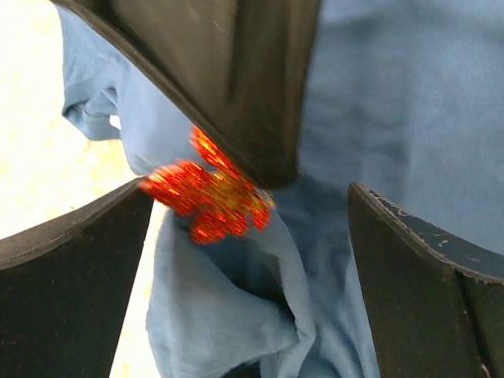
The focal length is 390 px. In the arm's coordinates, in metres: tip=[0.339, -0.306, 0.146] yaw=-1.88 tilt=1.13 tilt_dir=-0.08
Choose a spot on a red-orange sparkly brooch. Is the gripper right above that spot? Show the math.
Red-orange sparkly brooch: pixel (220, 197)
Where the gripper would land: (248, 191)
Offset right in the picture ~ -0.003 m
Offset up in the picture ~ -0.004 m
Picture right, in the arm's axes = (cos(yaw), sin(yaw)) = (cos(-1.88), sin(-1.88)) = (-0.304, -0.953)
Picture up, in the arm's axes = (-sin(yaw), cos(yaw)) = (0.953, -0.304)
Move = offset right * picture right + offset up * picture up = -0.003 * (-0.304, -0.953) + (-0.004) * (0.953, -0.304) = (-0.003, 0.004) m
Goal = tip + move = (0.339, -0.306) + (-0.003, 0.004) = (0.336, -0.302) m
Length of the move = sqrt((-0.003)**2 + 0.004**2) = 0.005 m
Lined up (within 0.02 m)? 0.005 < 0.02, so yes
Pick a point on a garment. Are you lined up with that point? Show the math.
Garment: pixel (445, 94)
Where the gripper would land: (248, 191)
Offset right in the picture ~ 0.070 m
Offset up in the picture ~ 0.066 m
Picture right, in the arm's axes = (cos(yaw), sin(yaw)) = (cos(-1.88), sin(-1.88)) = (-0.304, -0.953)
Picture up, in the arm's axes = (-sin(yaw), cos(yaw)) = (0.953, -0.304)
Move = offset right * picture right + offset up * picture up = 0.070 * (-0.304, -0.953) + 0.066 * (0.953, -0.304) = (0.042, -0.087) m
Goal = tip + move = (0.339, -0.306) + (0.042, -0.087) = (0.381, -0.393) m
Length of the move = sqrt(0.042**2 + (-0.087)**2) = 0.097 m
Lined up (within 0.02 m)? 0.097 >= 0.02, so no
